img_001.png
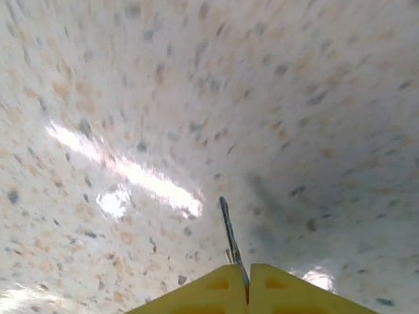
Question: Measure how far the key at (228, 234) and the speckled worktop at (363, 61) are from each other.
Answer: The 3D distance between the key at (228, 234) and the speckled worktop at (363, 61) comes to 6.5 cm.

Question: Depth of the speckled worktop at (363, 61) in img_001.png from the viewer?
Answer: The z-distance from the camera to the speckled worktop at (363, 61) in img_001.png is 9.6 cm.

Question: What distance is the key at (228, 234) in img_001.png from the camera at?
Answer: The distance between the lens and the key at (228, 234) in img_001.png is 11.4 cm.

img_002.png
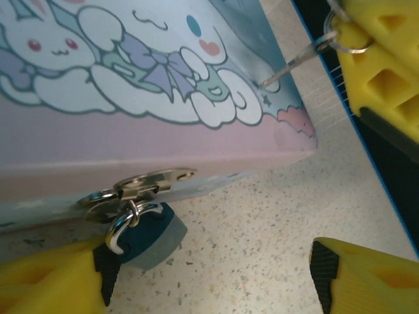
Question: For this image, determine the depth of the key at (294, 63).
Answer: The z-distance from the camera to the key at (294, 63) is 9.2 cm.

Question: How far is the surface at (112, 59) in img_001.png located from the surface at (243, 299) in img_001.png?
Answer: Going straight from the surface at (112, 59) in img_001.png to the surface at (243, 299) in img_001.png covers 7.7 cm.

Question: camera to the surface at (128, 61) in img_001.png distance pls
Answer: The surface at (128, 61) in img_001.png sits 10.9 cm from the camera.

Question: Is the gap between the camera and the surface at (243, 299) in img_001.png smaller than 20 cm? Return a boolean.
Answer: true

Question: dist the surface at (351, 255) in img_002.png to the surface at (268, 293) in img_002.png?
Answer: The direct distance between the surface at (351, 255) in img_002.png and the surface at (268, 293) in img_002.png works out to 10.9 cm.

